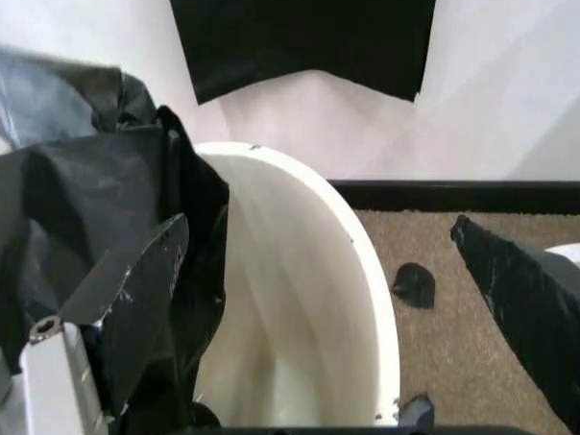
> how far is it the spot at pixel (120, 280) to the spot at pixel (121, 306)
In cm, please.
0.6 cm
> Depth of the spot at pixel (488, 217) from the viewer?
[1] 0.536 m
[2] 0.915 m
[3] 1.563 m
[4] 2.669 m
[1] 0.536 m
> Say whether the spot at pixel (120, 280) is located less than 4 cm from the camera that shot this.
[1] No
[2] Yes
[1] No
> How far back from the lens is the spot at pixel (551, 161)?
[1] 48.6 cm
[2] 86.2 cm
[1] 48.6 cm
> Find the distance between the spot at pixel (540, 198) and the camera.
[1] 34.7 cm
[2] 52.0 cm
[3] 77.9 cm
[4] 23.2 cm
[2] 52.0 cm
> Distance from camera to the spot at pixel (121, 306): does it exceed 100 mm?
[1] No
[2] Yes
[1] No
